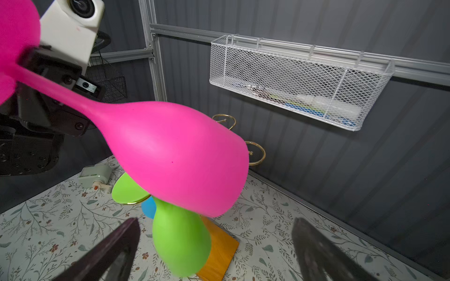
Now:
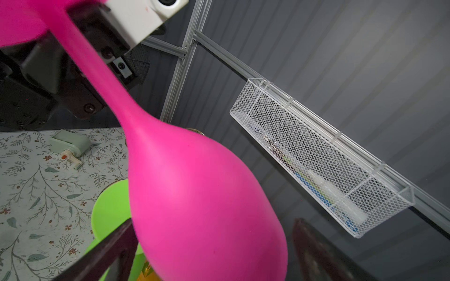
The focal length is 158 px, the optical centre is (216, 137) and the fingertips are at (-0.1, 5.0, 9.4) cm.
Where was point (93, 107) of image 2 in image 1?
[81, 124]
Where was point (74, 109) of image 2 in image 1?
[70, 131]
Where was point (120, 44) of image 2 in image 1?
[71, 68]
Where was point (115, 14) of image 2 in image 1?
[55, 47]
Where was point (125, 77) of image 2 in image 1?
[93, 92]
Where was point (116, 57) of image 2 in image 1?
[76, 79]
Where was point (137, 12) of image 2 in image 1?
[72, 36]
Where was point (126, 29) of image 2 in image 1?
[71, 54]
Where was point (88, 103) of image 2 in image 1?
[76, 123]
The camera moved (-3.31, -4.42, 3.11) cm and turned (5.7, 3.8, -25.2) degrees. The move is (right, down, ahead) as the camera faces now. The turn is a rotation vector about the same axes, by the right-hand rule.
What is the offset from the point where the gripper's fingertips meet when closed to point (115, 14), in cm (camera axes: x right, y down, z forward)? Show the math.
Match in image 1: (55, 47)
Lens distortion: small, but non-square pixels can throw off triangulation
Depth ≈ 14.0 cm
Right of the camera ≈ -9.0 cm
Down from the camera ≈ -10.3 cm
From the fingertips = (right, down, depth) − fingertips = (-9.0, -10.3, 14.0) − (-0.1, 5.0, 9.4) = (-8.9, -15.3, 4.6) cm
Between the fingers? no
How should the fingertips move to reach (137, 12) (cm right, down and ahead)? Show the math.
Match in image 1: (72, 36)
Lens distortion: small, but non-square pixels can throw off triangulation
Depth ≈ 14.3 cm
Right of the camera ≈ -7.2 cm
Down from the camera ≈ -10.6 cm
From the fingertips = (right, down, depth) − fingertips = (-7.2, -10.6, 14.3) − (-0.1, 5.0, 9.4) = (-7.1, -15.6, 4.9) cm
Between the fingers? no
